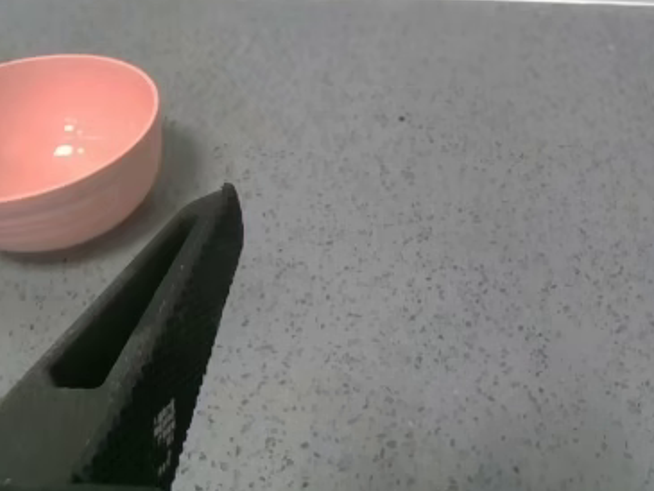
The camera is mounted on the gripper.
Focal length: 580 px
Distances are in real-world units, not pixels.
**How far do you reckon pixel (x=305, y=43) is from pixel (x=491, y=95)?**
About 192 mm.

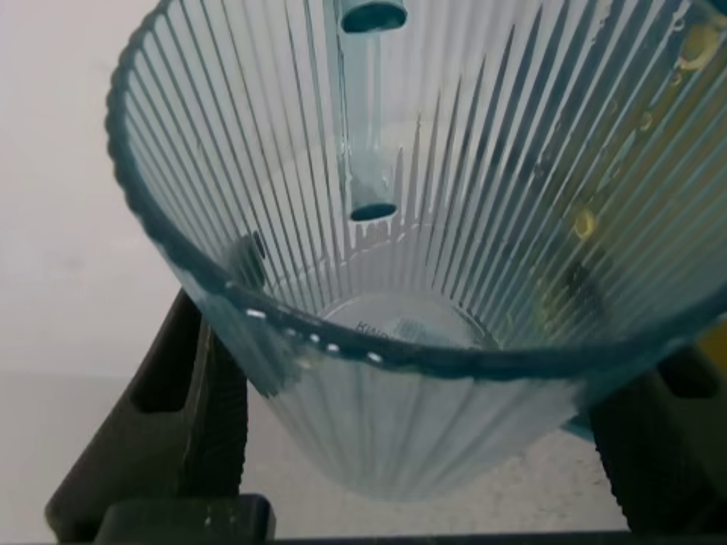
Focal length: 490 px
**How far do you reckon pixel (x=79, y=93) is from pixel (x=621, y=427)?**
About 468 mm.

